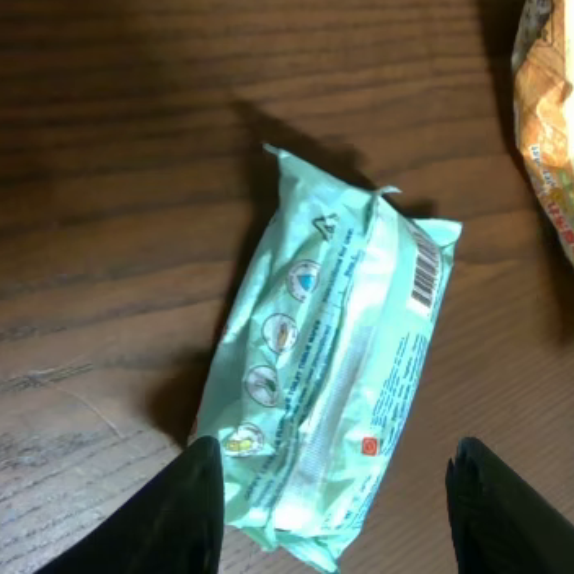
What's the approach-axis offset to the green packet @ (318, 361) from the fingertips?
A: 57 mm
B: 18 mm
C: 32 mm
A
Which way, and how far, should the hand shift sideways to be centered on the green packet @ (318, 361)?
left 3 mm
